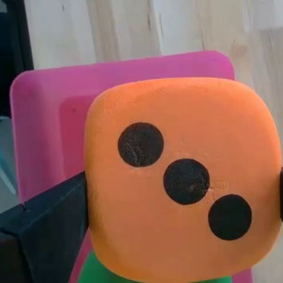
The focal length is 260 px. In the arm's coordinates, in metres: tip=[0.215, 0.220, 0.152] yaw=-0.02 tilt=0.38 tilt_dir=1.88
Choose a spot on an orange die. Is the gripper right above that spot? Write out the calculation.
Orange die: pixel (184, 178)
Where the gripper would land: (190, 182)
Error right in the image: about -0.002 m
Error up in the image: about 0.004 m
Image right, in the arm's axes = (cos(yaw), sin(yaw)) = (cos(-0.02), sin(-0.02)) = (1.000, -0.020)
Image up, in the arm's axes = (-sin(yaw), cos(yaw)) = (0.020, 1.000)
Move = error right * image right + error up * image up = -0.002 * (1.000, -0.020) + 0.004 * (0.020, 1.000) = (-0.002, 0.004) m
Goal = tip + move = (0.215, 0.220) + (-0.002, 0.004) = (0.213, 0.224) m
Length of the move = sqrt((-0.002)^2 + 0.004^2) = 0.004 m
Lined up (within 0.02 m)? 0.004 < 0.02, so yes
